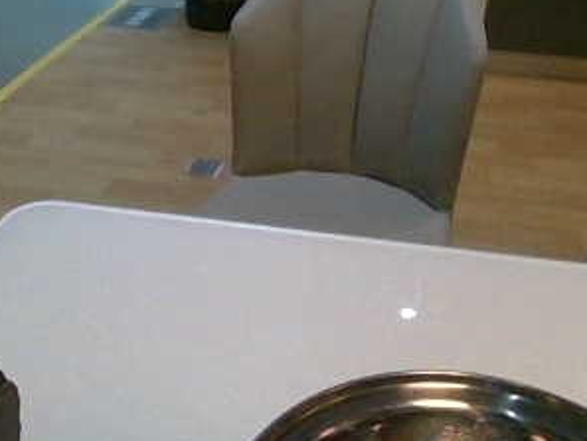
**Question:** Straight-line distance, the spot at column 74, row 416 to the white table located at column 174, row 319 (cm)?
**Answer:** As the crow flies, the spot at column 74, row 416 to the white table located at column 174, row 319 is 14.2 centimetres.

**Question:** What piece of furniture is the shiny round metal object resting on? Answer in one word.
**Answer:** Table

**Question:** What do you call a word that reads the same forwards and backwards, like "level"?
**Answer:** A palindrome

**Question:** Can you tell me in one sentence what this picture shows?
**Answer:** A pale tabletop with part of a shiny round metal object on it, and an upholstered chair standing behind it on a wood-look floor.

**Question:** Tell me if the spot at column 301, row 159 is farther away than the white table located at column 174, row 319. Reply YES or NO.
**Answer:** YES.

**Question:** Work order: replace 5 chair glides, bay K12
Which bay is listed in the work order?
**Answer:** Bay K12

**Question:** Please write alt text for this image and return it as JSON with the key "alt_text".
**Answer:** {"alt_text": "A white table with a rounded corner, the rim of a shiny metal item in the foreground, and a padded chair on the far side."}

